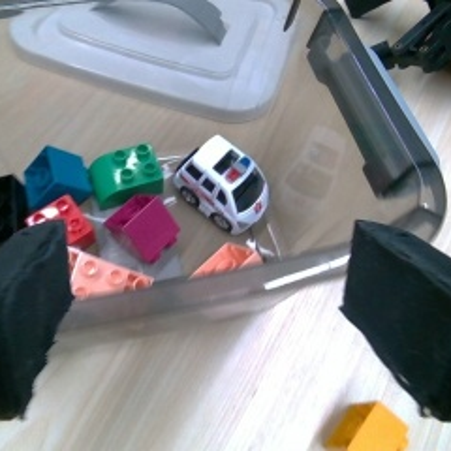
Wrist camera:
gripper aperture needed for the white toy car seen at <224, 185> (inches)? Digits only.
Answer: 2.6
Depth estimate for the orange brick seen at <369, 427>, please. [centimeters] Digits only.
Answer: 20.8
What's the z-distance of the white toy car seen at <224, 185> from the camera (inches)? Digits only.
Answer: 10.1
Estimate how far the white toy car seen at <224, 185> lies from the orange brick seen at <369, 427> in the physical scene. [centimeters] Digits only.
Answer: 15.4
